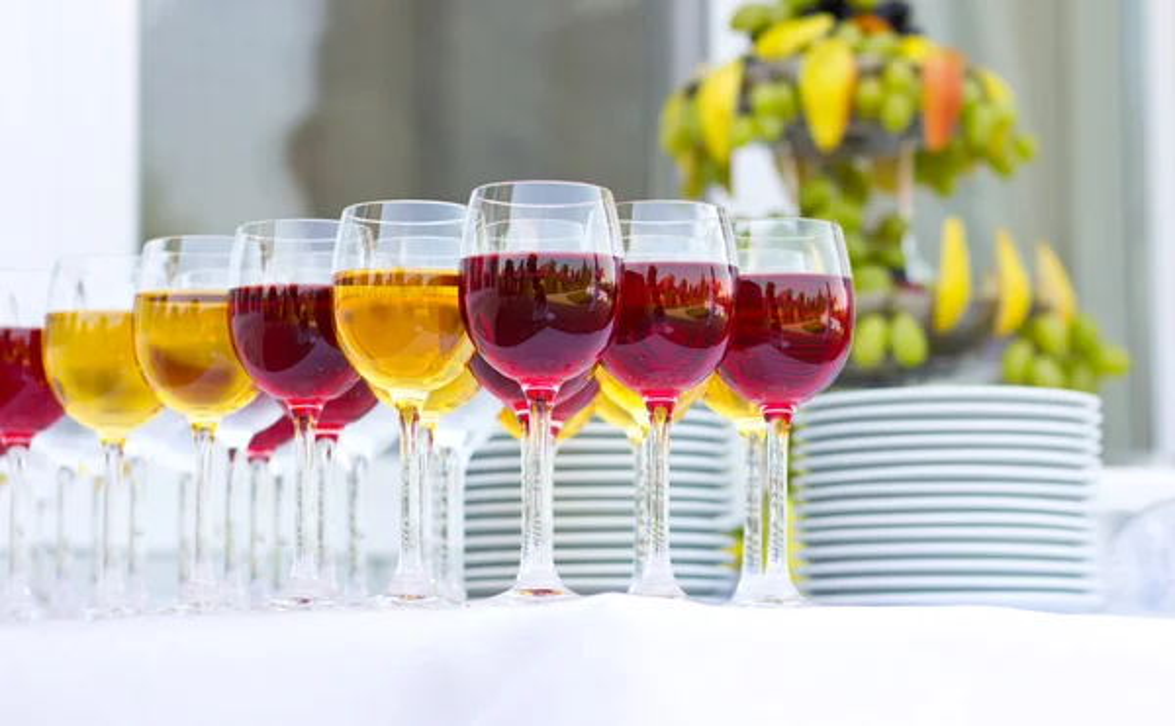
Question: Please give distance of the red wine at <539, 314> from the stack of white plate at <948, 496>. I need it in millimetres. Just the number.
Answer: 437

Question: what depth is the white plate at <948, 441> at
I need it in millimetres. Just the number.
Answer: 1670

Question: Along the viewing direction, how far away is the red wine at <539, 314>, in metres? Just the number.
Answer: 1.329

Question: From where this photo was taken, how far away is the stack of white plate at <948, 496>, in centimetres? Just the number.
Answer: 167.4

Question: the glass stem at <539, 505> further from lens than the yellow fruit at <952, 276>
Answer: no

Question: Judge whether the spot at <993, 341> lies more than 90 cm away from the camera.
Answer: yes

